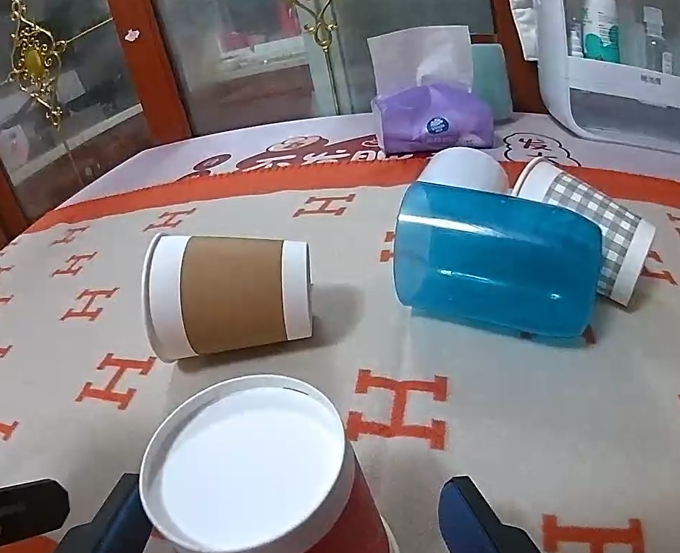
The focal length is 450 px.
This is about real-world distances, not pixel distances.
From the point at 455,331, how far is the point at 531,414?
0.069 meters

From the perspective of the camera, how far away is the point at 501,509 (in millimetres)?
150

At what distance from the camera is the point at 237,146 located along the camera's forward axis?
710mm

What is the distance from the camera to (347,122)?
724 millimetres

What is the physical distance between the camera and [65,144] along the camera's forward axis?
101.7cm

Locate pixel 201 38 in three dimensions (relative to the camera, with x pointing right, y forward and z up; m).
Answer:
(-0.256, 0.773, 0.494)

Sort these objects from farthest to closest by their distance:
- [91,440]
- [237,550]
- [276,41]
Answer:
1. [276,41]
2. [91,440]
3. [237,550]

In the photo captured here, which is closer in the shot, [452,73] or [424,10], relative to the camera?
[452,73]

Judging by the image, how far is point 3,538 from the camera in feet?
0.303

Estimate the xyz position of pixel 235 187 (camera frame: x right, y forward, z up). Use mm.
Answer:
(-120, 511, 108)

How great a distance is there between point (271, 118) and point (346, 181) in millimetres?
470

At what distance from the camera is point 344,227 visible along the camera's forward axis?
14.65 inches

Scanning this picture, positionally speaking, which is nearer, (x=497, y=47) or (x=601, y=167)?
(x=601, y=167)

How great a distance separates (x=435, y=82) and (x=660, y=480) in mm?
499

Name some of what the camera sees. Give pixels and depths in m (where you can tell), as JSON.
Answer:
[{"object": "brown-sleeved paper cup", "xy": [225, 297], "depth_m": 0.222}, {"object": "blue translucent tumbler", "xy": [494, 272], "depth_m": 0.214}, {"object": "white storage case", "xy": [631, 46]}, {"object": "purple tissue pack", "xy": [429, 122], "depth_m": 0.505}, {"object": "white cup", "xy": [464, 169], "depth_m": 0.305}, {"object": "grey-checked paper cup", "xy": [620, 236], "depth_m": 0.219}]

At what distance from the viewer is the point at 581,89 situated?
19.57 inches

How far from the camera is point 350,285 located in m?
0.297

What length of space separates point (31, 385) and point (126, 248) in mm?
196
